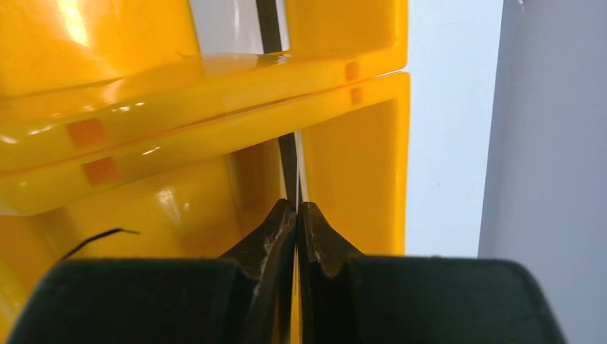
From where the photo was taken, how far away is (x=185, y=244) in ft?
0.586

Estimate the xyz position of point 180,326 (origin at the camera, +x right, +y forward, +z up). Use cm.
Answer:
(-1.2, 3.0, -1.5)

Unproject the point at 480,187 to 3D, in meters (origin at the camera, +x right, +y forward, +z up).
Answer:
(0.236, 0.403, -0.022)

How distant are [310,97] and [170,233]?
0.379 ft

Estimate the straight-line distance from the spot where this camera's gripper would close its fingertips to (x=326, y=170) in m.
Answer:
0.055

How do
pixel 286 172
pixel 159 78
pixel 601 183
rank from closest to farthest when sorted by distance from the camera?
pixel 159 78, pixel 286 172, pixel 601 183

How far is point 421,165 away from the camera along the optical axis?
30.5cm

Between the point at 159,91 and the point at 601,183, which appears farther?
the point at 601,183

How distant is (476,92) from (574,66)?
0.337 ft

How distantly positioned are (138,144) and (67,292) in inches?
2.16

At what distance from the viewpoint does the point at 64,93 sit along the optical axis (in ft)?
0.395

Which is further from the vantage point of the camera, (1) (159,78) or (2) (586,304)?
(2) (586,304)

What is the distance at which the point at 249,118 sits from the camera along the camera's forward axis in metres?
0.096

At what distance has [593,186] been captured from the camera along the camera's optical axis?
0.344 m

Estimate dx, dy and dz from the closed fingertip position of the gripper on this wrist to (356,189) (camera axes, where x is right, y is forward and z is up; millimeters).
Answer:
(34, 29, 7)

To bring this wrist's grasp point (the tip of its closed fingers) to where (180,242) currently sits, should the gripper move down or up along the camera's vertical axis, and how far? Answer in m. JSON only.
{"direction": "down", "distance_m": 0.023}

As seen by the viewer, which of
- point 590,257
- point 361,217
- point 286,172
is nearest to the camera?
point 361,217

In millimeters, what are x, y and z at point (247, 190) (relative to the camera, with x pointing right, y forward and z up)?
(-34, 193, -12)

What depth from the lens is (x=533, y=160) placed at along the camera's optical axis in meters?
0.385

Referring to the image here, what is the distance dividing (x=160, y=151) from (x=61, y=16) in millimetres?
88

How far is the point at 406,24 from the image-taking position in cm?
13.1

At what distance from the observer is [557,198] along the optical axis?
37.8 cm

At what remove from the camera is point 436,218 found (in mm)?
354

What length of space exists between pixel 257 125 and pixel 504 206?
45.7 cm

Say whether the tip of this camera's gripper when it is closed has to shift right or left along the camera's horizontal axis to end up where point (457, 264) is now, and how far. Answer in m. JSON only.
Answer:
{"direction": "right", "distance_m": 0.020}

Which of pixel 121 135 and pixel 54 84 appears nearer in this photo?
pixel 121 135

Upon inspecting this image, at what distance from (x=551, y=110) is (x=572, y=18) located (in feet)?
0.315
